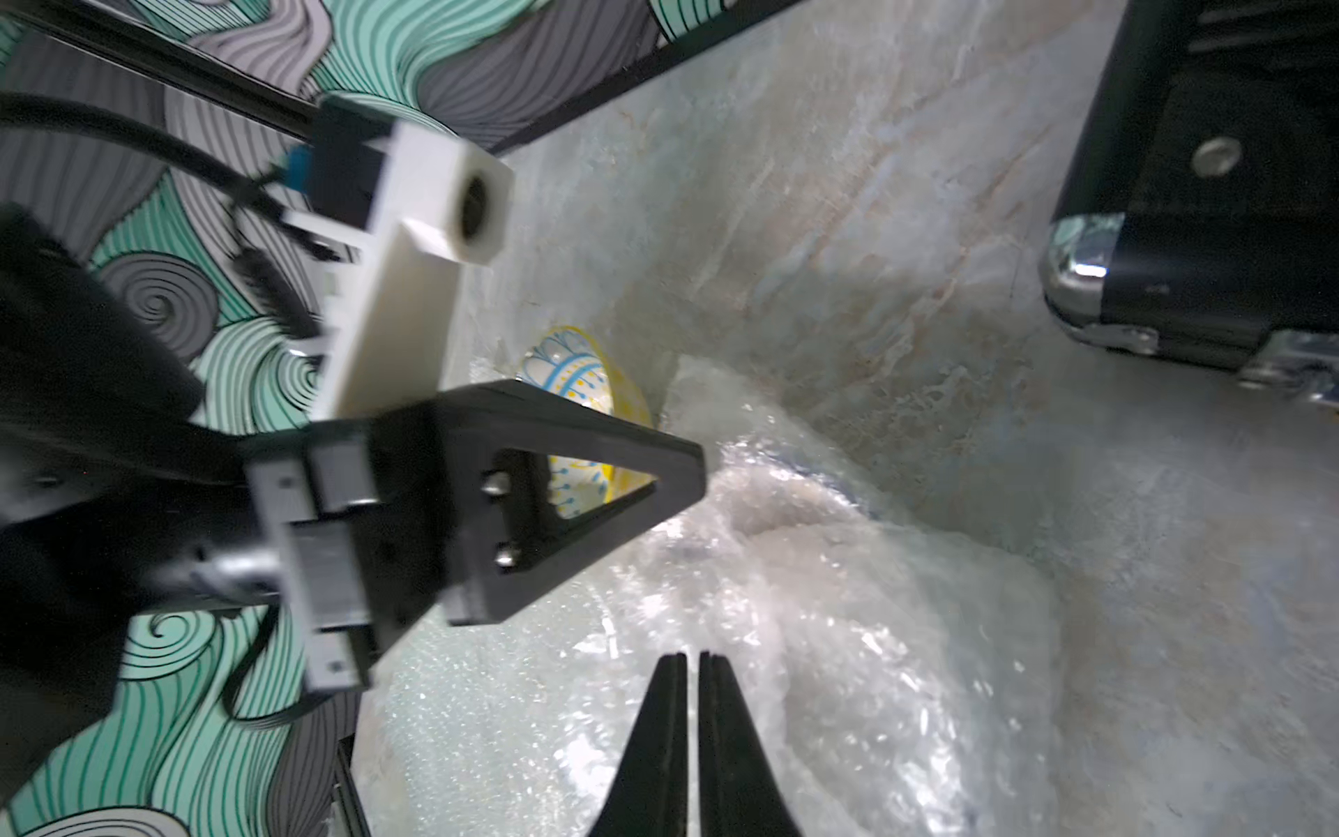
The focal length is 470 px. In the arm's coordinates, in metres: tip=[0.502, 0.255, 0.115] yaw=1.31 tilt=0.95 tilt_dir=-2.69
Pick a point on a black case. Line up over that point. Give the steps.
Black case: at (1195, 181)
Where the gripper would land: (881, 608)
Error right in the image: about 0.088 m
Error up in the image: about 0.090 m
Image right, in the arm's axes = (cos(yaw), sin(yaw)) = (cos(1.31), sin(1.31)) = (0.258, 0.966)
Image up, in the arm's axes = (-sin(yaw), cos(yaw)) = (-0.966, 0.258)
Move = error right * image right + error up * image up = 0.088 * (0.258, 0.966) + 0.090 * (-0.966, 0.258) = (-0.064, 0.108) m
New position = tip + move = (0.502, 0.255) + (-0.064, 0.108) = (0.438, 0.363) m
Distance to move = sqrt((-0.064)^2 + 0.108^2) = 0.126 m
Lined up before moving (within 0.02 m)? 0.126 >= 0.02, so no
